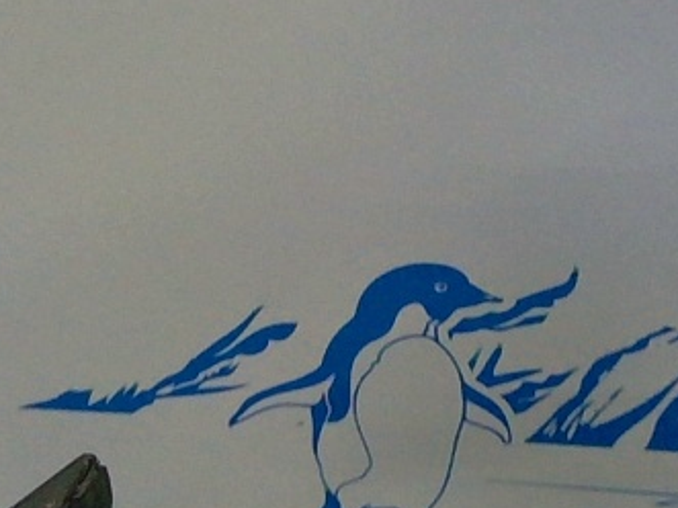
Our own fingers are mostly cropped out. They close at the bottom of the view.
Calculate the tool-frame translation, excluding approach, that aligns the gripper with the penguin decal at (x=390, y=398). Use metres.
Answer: Move 0.002 m right and 0.095 m down.
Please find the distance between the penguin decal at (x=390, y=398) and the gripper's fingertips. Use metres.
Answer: Around 0.180 m to the penguin decal at (x=390, y=398).
